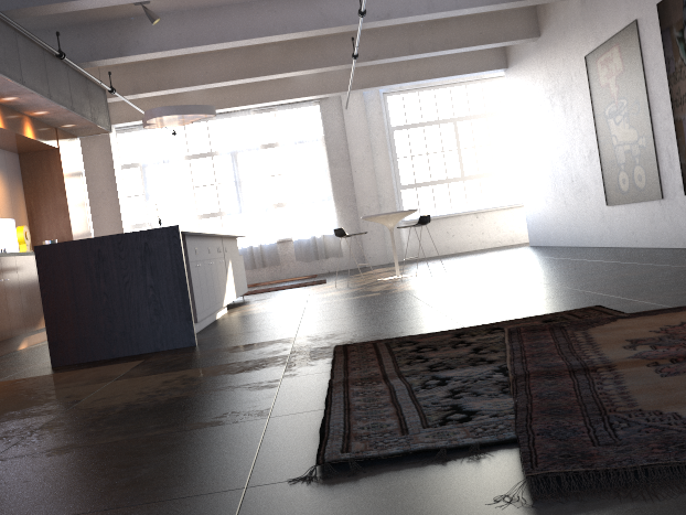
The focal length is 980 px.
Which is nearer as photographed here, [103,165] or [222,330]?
[222,330]

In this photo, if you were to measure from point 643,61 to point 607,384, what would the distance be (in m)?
8.76

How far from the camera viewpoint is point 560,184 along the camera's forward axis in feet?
52.5

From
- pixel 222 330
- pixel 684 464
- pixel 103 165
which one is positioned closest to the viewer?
pixel 684 464

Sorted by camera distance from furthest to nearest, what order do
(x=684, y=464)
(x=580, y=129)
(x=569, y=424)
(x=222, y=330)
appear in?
(x=580, y=129) > (x=222, y=330) > (x=569, y=424) > (x=684, y=464)

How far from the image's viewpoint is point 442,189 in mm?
21755

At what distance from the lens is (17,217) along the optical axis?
12708 millimetres

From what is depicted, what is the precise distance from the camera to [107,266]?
7700mm

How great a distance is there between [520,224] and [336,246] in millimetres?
4129

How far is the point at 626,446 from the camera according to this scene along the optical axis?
2447 mm

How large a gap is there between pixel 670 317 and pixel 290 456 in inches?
99.7

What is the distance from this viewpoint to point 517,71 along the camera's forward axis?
705 inches

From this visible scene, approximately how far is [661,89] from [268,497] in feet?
30.8

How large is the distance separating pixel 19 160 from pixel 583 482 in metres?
12.1

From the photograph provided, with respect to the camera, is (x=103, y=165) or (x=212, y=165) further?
(x=212, y=165)

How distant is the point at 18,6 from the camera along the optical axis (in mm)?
9955

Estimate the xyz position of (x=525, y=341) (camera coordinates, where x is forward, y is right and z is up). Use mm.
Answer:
(4736, 888, -407)

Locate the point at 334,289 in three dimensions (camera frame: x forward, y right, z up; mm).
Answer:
(13414, -111, -437)

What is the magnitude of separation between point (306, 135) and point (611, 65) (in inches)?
392

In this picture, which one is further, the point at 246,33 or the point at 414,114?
the point at 414,114

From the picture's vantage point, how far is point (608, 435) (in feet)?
8.61

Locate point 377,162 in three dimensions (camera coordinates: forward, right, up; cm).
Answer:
(2145, 77, 209)

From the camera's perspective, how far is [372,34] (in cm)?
1580
